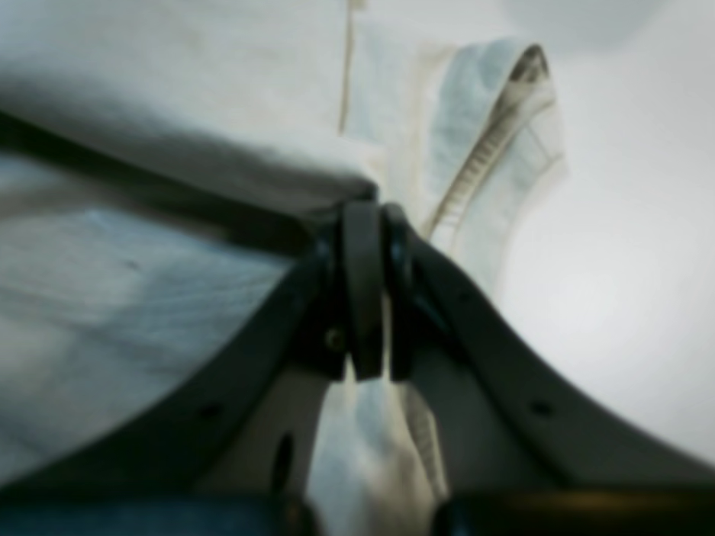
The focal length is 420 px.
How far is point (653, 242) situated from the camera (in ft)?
0.510

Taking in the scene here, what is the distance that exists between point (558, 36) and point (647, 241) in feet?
0.298

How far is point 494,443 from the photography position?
60 mm

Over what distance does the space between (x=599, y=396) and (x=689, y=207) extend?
0.281ft

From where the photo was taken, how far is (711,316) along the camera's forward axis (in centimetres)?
15.3

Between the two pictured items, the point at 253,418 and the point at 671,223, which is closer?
the point at 253,418

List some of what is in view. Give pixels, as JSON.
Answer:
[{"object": "sleeve hem", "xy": [491, 143]}]

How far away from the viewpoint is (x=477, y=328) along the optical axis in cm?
7.4

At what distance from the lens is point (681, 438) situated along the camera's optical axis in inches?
5.65

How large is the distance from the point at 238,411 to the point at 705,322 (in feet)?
0.578

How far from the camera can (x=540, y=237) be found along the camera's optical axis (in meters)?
0.151

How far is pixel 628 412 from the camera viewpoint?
143 millimetres

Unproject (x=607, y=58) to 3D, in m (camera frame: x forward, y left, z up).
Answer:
(0.168, -0.104, 0.088)

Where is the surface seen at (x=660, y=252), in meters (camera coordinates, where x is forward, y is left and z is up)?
(0.155, -0.117, 0.006)

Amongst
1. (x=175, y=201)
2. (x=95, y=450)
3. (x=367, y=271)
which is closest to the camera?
(x=95, y=450)

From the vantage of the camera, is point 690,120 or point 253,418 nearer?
point 253,418

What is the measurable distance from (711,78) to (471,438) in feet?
0.662

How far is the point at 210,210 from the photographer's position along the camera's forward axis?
0.132 m
